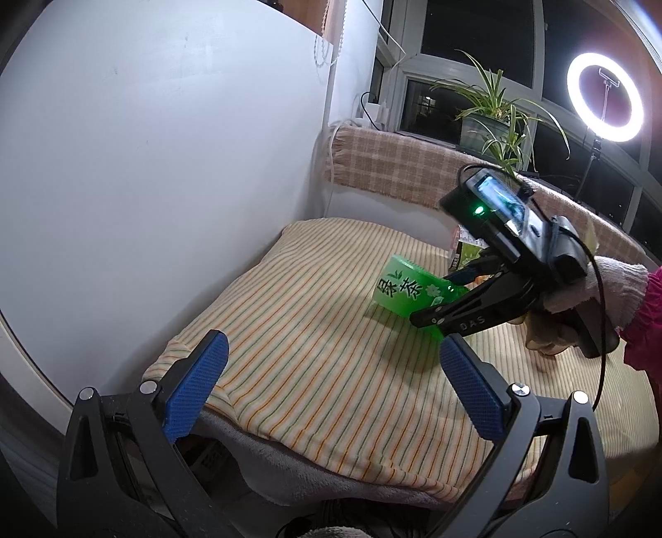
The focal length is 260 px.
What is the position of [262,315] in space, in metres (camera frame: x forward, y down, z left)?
(0.264, 0.058, 0.076)

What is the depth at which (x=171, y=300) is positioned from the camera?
0.286 metres

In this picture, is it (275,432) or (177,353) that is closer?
(275,432)

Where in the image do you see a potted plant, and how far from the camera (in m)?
(492, 120), 0.456 m

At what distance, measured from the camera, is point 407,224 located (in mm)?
549

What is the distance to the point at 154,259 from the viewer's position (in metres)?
0.246

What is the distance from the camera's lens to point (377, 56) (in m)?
0.782

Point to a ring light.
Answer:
[603, 97]

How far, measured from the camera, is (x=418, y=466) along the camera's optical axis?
14.5 cm

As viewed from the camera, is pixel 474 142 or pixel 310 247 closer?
pixel 310 247

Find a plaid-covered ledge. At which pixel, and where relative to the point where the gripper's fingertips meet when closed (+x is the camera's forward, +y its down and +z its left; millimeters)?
[393,166], offset (372, -237, -130)

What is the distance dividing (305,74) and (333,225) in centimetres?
30.8

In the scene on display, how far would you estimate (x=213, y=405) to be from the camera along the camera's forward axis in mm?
164

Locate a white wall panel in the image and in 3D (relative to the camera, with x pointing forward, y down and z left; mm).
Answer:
[145, 145], at (184, -116, 187)

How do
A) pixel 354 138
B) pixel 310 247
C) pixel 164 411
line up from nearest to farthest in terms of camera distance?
pixel 164 411 < pixel 310 247 < pixel 354 138

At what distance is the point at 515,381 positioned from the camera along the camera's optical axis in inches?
8.50

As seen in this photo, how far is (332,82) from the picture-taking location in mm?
463

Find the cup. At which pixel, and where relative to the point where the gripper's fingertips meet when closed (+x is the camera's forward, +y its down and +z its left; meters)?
[403,291], offset (0.129, -0.003, -0.075)

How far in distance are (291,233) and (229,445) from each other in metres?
0.379

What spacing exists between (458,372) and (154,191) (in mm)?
301

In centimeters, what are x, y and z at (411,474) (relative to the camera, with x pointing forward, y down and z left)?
(13.8, 16.4, -6.1)

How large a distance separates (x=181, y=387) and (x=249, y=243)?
1.234ft
